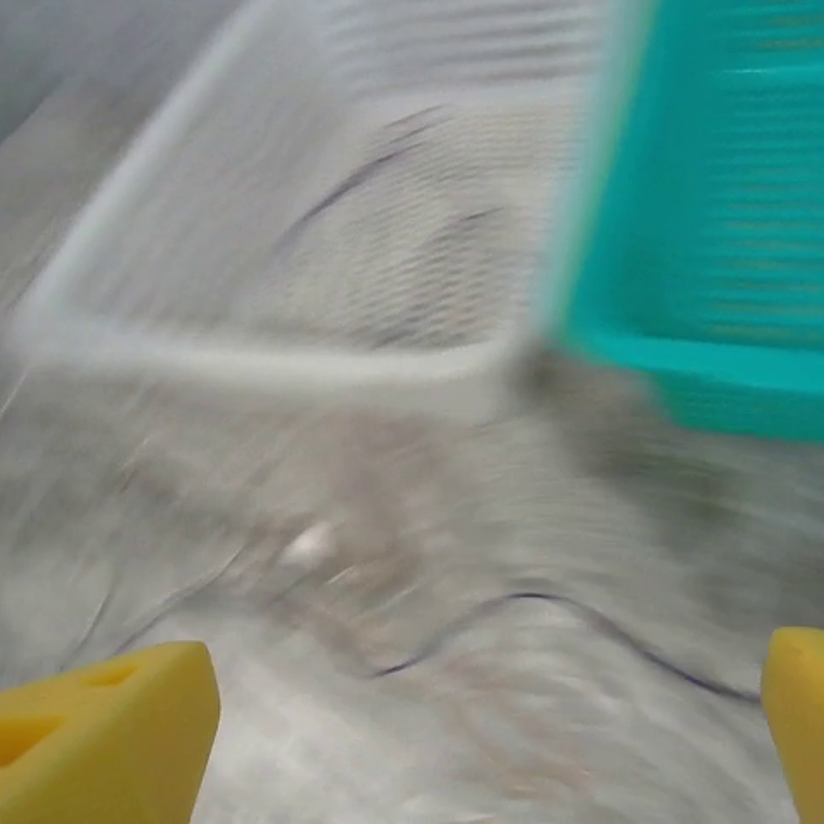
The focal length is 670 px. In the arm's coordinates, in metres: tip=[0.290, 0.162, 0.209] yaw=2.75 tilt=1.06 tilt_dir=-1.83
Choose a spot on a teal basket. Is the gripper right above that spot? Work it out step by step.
Teal basket: pixel (805, 227)
Going straight down, the gripper lands at: (615, 794)
Offset right in the picture ≈ 0.137 m
Offset up in the picture ≈ 0.264 m
Picture right, in the arm's axes = (cos(yaw), sin(yaw)) = (cos(2.75), sin(2.75)) = (-0.924, 0.382)
Picture up, in the arm's axes = (-sin(yaw), cos(yaw)) = (-0.382, -0.924)
Move = offset right · picture right + offset up · picture up = 0.137 · (-0.924, 0.382) + 0.264 · (-0.382, -0.924) = (-0.227, -0.192) m
Goal = tip + move = (0.290, 0.162) + (-0.227, -0.192) = (0.063, -0.030) m
Length of the move = √((-0.227)² + (-0.192)²) = 0.297 m
Lined up (within 0.02 m)? 0.297 ≥ 0.02, so no
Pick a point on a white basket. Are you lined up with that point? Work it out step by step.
White basket: pixel (325, 222)
Going straight down, the gripper lands at: (615, 794)
Offset right in the picture ≈ -0.151 m
Offset up in the picture ≈ 0.344 m
Picture right, in the arm's axes = (cos(yaw), sin(yaw)) = (cos(2.75), sin(2.75)) = (-0.924, 0.382)
Picture up, in the arm's axes = (-sin(yaw), cos(yaw)) = (-0.382, -0.924)
Move = offset right · picture right + offset up · picture up = -0.151 · (-0.924, 0.382) + 0.344 · (-0.382, -0.924) = (0.008, -0.376) m
Goal = tip + move = (0.290, 0.162) + (0.008, -0.376) = (0.298, -0.214) m
Length of the move = √(0.008² + (-0.376)²) = 0.376 m
Lined up (within 0.02 m)? 0.376 ≥ 0.02, so no
